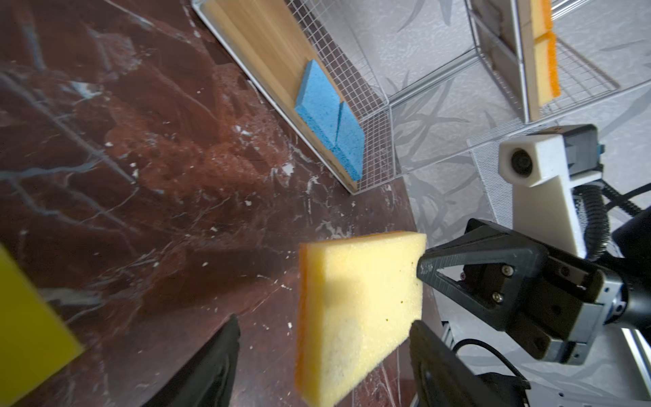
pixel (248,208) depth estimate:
0.21 m
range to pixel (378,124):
0.46 m
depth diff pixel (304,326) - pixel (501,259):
-0.06 m
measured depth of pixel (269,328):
0.20 m
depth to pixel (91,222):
0.13 m
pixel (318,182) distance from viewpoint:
0.33 m
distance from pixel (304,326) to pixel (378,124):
0.42 m
